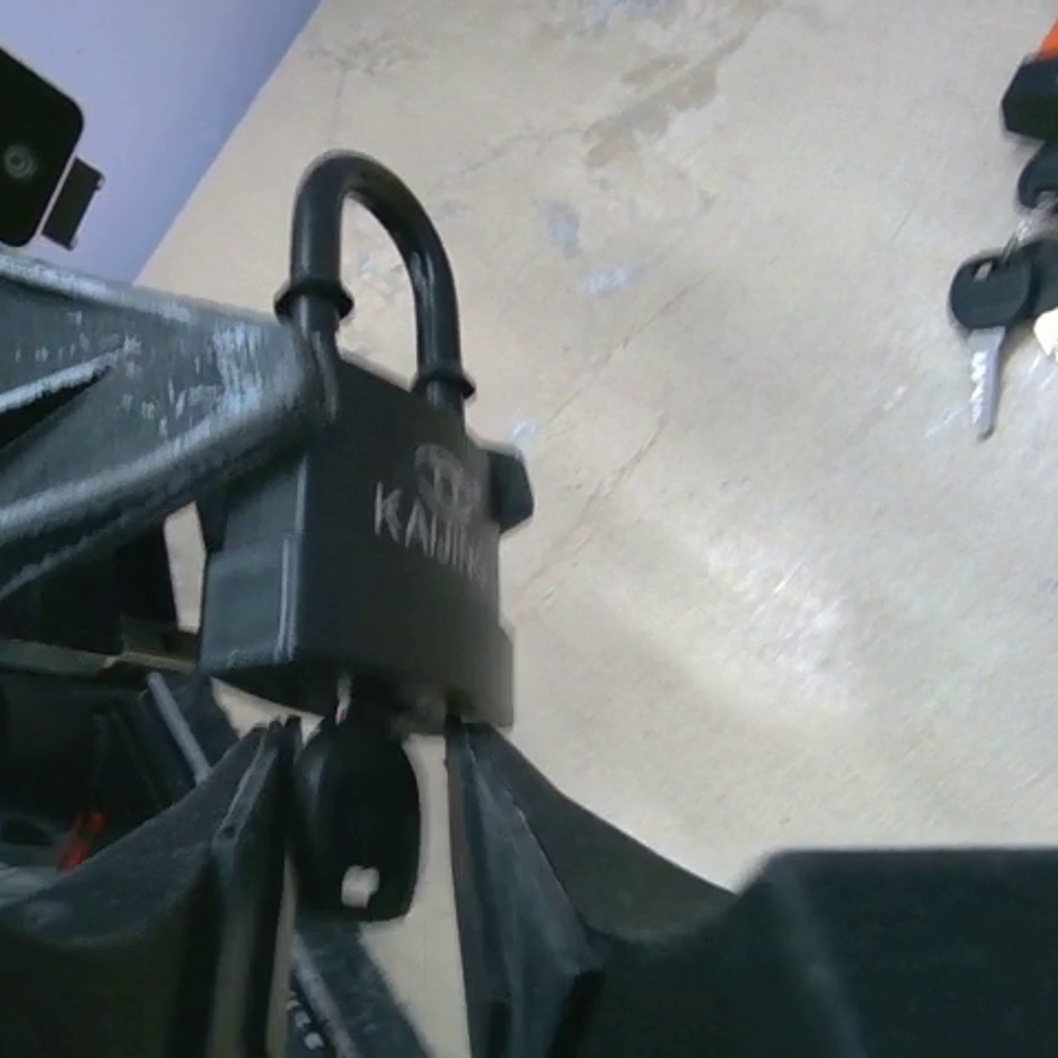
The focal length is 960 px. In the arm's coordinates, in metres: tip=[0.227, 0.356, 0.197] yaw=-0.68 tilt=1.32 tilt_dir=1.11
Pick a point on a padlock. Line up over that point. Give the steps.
Padlock: pixel (355, 534)
Going straight down, the gripper lands at: (378, 712)
Error right in the picture ≈ 0.014 m (measured in the arm's xy plane; from this camera angle, the point appears left of the landing spot)
Error up in the picture ≈ 0.018 m
Picture right, in the arm's axes = (cos(yaw), sin(yaw)) = (cos(-0.68), sin(-0.68)) = (0.778, -0.629)
Picture up, in the arm's axes = (-sin(yaw), cos(yaw)) = (0.629, 0.778)
Move = error right · picture right + error up · picture up = 0.014 · (0.778, -0.629) + 0.018 · (0.629, 0.778) = (0.022, 0.005) m
Goal = tip + move = (0.227, 0.356) + (0.022, 0.005) = (0.249, 0.361) m
Length of the move = √(0.022² + 0.005²) = 0.023 m
Lined up before the move (within 0.02 m)? 0.023 ≥ 0.02, so no
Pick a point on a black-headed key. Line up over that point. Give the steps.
Black-headed key: pixel (992, 287)
Going straight down, the gripper lands at: (378, 712)
Error right in the picture ≈ 0.089 m
Error up in the picture ≈ 0.141 m
Picture right, in the arm's axes = (cos(yaw), sin(yaw)) = (cos(-0.68), sin(-0.68)) = (0.778, -0.629)
Picture up, in the arm's axes = (-sin(yaw), cos(yaw)) = (0.629, 0.778)
Move = error right · picture right + error up · picture up = 0.089 · (0.778, -0.629) + 0.141 · (0.629, 0.778) = (0.158, 0.054) m
Goal = tip + move = (0.227, 0.356) + (0.158, 0.054) = (0.385, 0.410) m
Length of the move = √(0.158² + 0.054²) = 0.167 m
Lined up before the move (within 0.02 m)? 0.167 ≥ 0.02, so no
